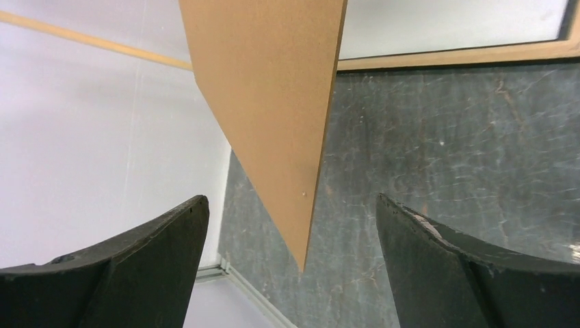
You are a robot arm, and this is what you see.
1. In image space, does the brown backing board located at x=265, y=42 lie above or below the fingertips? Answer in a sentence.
In the image, the brown backing board located at x=265, y=42 is above the fingertips.
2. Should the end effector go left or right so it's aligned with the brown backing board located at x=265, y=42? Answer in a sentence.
Aligning the TCP with the brown backing board located at x=265, y=42 requires a shift to the left.
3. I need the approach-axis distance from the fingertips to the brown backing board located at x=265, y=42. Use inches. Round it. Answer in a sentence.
Along where the gripper points, the separation between its tips and the brown backing board located at x=265, y=42 is 5 inches.
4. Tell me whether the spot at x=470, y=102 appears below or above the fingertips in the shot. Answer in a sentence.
The spot at x=470, y=102 appears above the fingertips in the shot.
